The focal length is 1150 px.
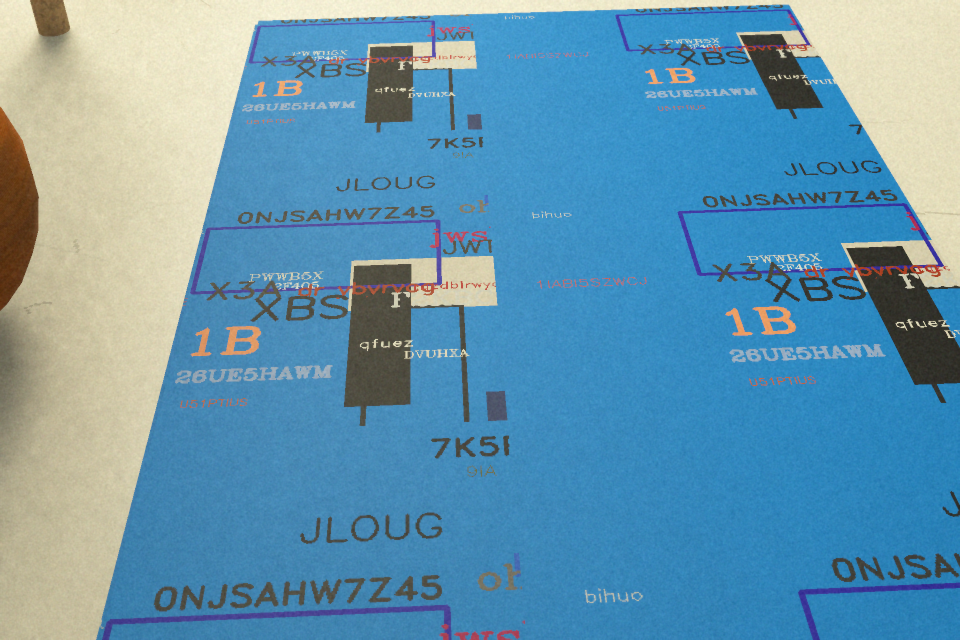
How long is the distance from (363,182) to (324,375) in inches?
2.34

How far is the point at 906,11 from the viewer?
1.088ft

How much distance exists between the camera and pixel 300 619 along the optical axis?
0.15m

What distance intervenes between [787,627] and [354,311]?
9.1 centimetres

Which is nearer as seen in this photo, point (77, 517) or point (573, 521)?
point (573, 521)

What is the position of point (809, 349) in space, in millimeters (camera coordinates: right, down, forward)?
(55, 5, 193)

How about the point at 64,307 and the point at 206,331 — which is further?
the point at 64,307

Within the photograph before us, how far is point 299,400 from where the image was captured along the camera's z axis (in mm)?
185

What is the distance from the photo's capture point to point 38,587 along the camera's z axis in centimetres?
17.5

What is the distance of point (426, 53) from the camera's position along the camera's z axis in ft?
0.92

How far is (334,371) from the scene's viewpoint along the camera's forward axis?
0.19m

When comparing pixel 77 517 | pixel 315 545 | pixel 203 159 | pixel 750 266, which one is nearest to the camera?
pixel 315 545

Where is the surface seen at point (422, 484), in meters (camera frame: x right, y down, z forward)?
(-0.008, 0.024, 0.170)

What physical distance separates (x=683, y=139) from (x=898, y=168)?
0.06 metres

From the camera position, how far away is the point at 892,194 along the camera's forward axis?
22.9 centimetres

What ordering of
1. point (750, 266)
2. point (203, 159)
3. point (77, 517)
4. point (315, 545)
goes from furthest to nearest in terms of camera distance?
1. point (203, 159)
2. point (750, 266)
3. point (77, 517)
4. point (315, 545)

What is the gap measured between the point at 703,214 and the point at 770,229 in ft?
0.04

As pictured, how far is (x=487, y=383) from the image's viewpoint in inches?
7.38

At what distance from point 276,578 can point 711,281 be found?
0.315 ft

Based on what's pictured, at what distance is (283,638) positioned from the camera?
0.490 feet

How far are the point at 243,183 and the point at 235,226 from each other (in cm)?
1.6

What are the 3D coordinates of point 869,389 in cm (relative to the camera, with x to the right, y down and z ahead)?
(6.2, 1.1, 18.5)
